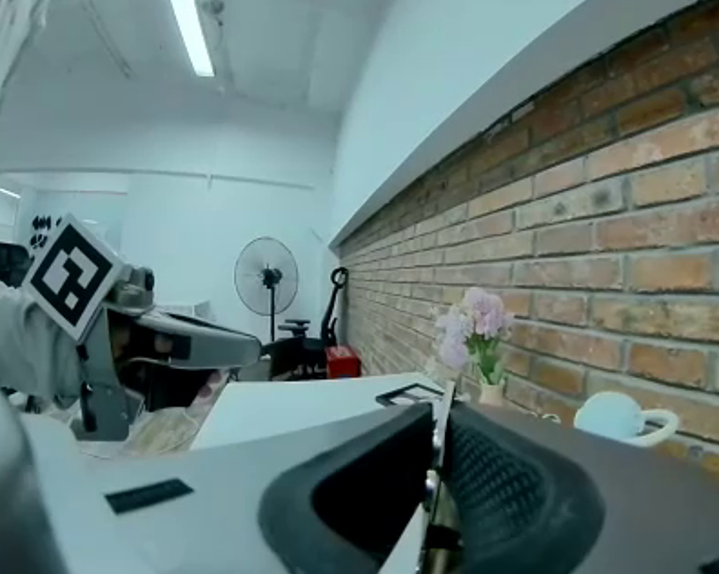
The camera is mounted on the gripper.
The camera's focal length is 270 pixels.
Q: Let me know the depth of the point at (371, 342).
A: Approximately 161.3 centimetres.
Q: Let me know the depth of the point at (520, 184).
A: Approximately 46.2 centimetres.
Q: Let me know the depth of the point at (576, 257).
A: Approximately 33.8 centimetres.
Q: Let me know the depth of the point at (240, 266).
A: Approximately 285.3 centimetres.
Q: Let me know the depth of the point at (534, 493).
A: Approximately 5.2 centimetres.
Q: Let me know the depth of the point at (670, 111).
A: Approximately 15.6 centimetres.
